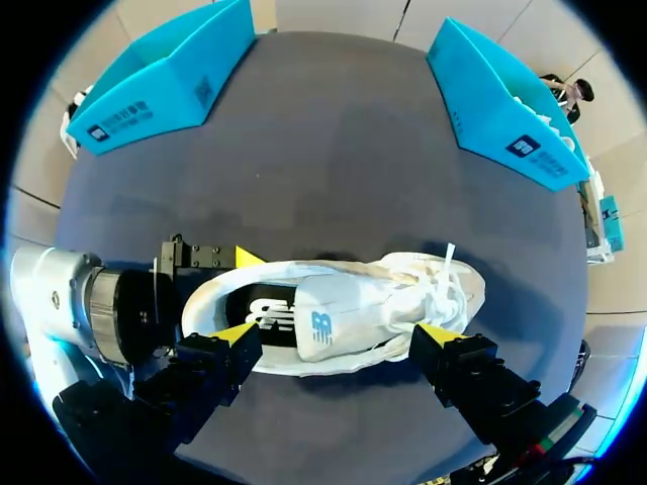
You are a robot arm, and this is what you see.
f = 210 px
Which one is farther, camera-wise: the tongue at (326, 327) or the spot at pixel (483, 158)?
the spot at pixel (483, 158)
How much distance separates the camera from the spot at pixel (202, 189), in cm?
23 cm
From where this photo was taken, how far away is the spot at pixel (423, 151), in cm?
27 cm
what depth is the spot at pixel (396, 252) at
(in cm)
24 cm
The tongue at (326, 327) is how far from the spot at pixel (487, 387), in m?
0.11 m
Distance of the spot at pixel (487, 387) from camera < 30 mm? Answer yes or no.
no
